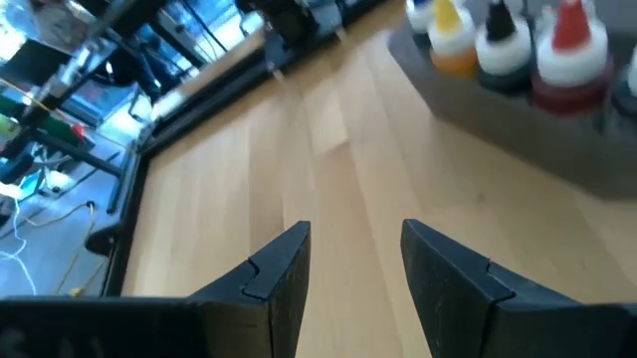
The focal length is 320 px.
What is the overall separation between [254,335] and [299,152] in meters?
0.341

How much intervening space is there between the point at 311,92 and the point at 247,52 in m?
0.205

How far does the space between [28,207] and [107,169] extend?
1374 mm

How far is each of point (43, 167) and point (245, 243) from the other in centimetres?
400.1

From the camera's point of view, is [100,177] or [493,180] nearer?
[493,180]

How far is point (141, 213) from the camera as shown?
0.528 meters

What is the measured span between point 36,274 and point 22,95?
1.388m

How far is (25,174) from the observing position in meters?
3.178

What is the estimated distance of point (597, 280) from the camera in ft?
0.623

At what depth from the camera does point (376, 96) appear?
0.360 m

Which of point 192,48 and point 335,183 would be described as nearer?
point 335,183

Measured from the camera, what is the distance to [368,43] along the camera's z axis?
0.409m

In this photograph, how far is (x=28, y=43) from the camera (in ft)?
6.236

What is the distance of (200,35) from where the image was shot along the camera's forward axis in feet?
6.983

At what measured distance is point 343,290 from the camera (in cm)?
27.4

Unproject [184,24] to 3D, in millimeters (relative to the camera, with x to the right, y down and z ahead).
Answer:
(-843, -974, 1970)

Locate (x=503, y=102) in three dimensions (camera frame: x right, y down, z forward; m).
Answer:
(0.111, -0.048, 0.195)

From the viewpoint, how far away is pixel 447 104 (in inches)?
10.34

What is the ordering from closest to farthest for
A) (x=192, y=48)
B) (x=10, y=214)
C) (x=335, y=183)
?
1. (x=335, y=183)
2. (x=192, y=48)
3. (x=10, y=214)

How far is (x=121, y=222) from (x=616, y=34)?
2.061 ft

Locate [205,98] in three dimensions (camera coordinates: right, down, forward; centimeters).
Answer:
(-20.1, -14.4, 55.7)

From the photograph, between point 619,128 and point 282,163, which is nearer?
point 619,128

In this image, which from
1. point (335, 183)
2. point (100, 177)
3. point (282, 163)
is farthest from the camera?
point (100, 177)
